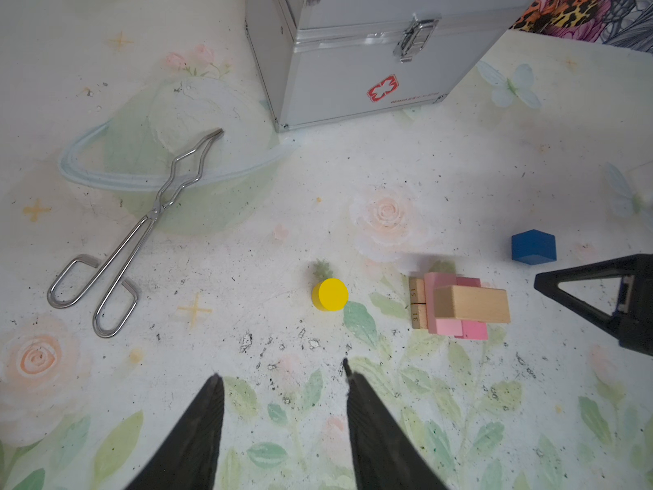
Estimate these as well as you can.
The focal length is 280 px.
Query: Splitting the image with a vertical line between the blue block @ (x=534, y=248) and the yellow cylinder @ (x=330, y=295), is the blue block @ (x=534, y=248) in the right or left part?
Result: right
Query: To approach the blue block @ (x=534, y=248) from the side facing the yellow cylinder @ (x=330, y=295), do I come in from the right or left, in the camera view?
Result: left
